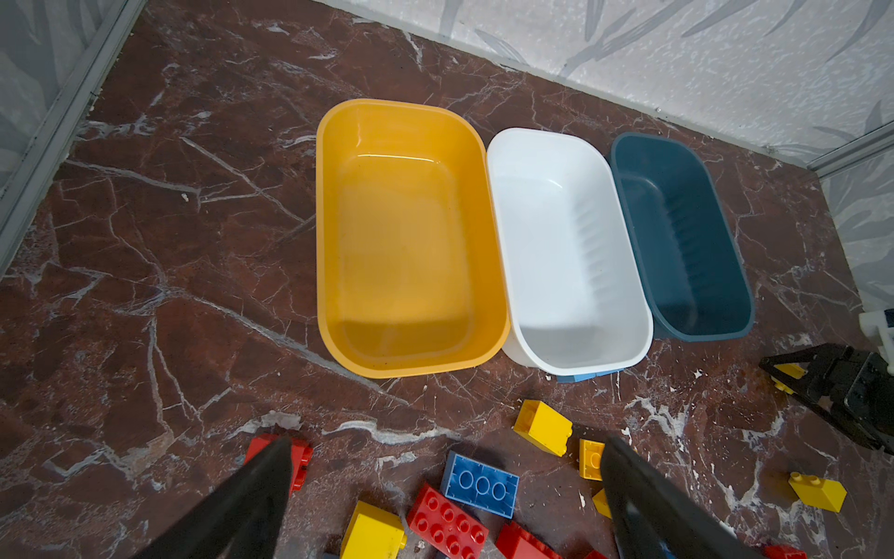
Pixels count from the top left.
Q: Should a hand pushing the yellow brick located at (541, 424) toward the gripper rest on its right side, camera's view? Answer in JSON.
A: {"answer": "yes"}
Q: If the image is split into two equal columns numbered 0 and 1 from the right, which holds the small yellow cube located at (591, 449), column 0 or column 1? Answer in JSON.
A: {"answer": "column 0"}
